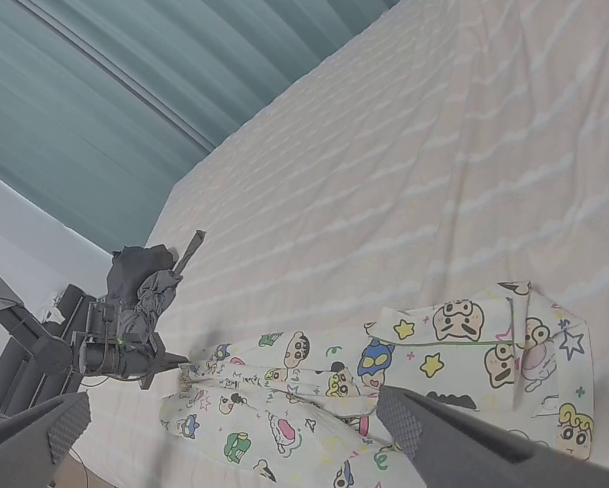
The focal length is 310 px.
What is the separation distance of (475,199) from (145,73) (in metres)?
1.717

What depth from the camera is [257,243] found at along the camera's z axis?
68.7cm

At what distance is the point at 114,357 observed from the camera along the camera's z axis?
0.411 metres

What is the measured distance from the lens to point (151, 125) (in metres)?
1.615

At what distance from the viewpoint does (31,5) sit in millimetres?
955

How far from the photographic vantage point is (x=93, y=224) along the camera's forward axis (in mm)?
2192

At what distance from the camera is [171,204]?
1.513m

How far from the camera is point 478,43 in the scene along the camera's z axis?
0.492 meters

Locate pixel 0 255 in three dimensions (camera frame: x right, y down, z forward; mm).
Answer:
(-2420, 100, 1688)

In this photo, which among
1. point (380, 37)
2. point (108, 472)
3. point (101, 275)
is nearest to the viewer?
point (108, 472)

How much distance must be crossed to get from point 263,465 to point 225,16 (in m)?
1.675

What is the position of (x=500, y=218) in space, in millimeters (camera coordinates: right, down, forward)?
(234, -29, 347)

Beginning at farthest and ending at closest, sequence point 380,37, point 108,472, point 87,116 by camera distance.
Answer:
point 87,116
point 380,37
point 108,472

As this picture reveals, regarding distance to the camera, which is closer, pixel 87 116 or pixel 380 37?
pixel 380 37

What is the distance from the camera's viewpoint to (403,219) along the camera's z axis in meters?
0.449

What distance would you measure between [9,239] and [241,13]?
7.856ft

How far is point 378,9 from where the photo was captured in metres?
1.256

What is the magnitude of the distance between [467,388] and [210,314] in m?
0.523

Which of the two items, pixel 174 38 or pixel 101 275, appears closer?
pixel 174 38

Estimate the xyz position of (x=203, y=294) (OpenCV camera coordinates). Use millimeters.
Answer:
(-240, 125, 709)

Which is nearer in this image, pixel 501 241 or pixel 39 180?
pixel 501 241

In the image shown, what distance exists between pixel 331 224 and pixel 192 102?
1429mm

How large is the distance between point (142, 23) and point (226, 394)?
1708 mm
